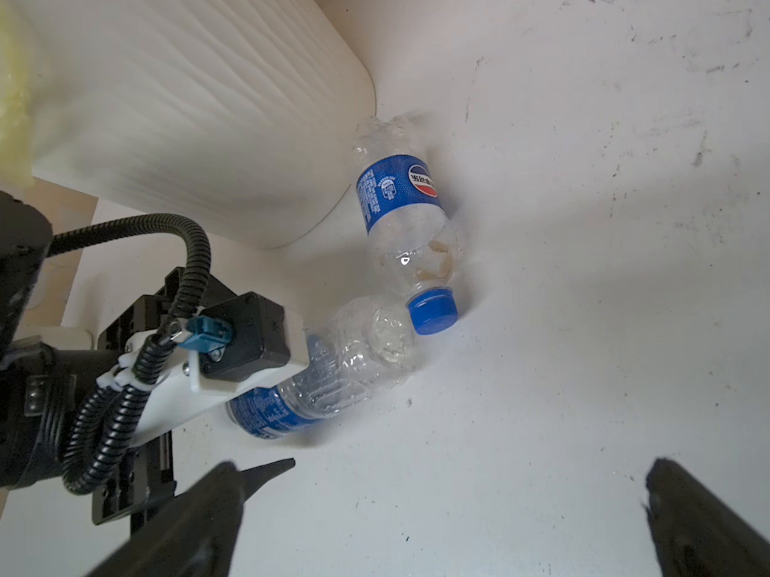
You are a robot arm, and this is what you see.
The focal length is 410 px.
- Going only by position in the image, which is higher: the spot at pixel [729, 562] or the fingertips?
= the fingertips
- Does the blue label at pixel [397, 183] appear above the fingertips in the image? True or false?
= true
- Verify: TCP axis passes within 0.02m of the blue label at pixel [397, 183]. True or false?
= false
